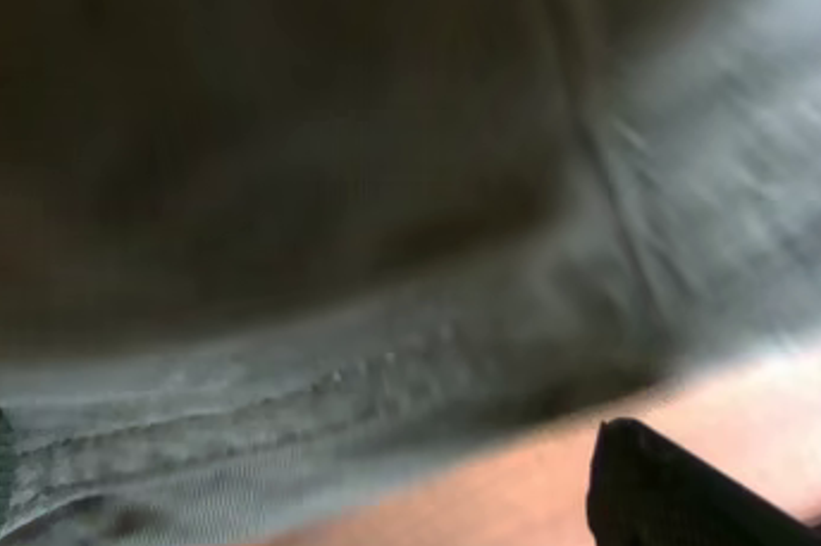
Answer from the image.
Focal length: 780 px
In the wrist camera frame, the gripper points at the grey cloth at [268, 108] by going up.
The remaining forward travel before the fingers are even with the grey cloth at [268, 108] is 0.04 m.
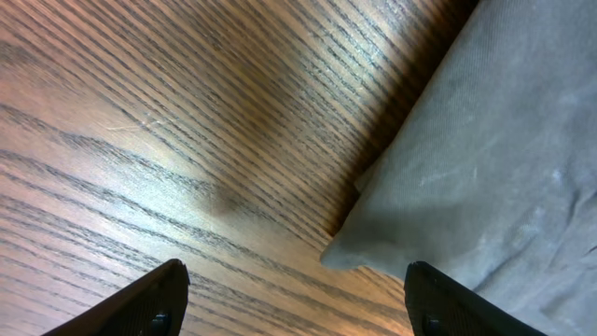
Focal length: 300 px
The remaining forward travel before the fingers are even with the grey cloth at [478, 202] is 0.03 m.
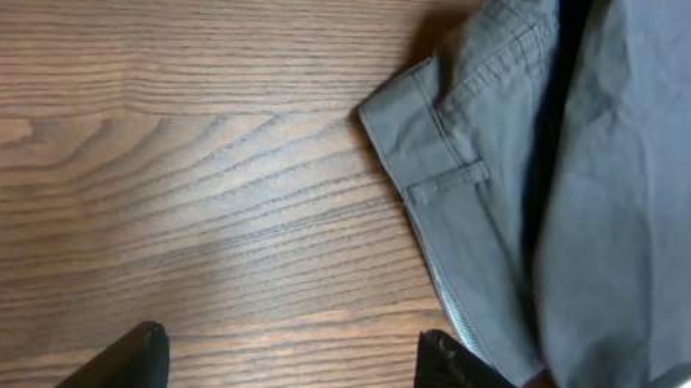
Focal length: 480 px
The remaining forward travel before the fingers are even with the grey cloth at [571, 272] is 0.15 m.
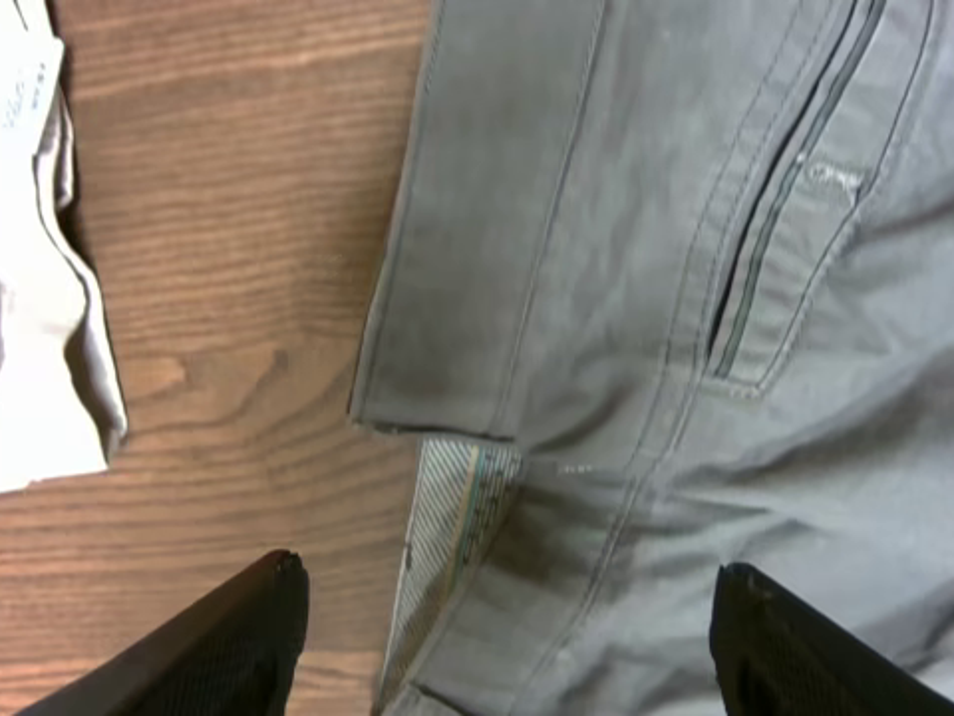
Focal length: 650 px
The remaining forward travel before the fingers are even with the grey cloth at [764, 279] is 0.12 m.
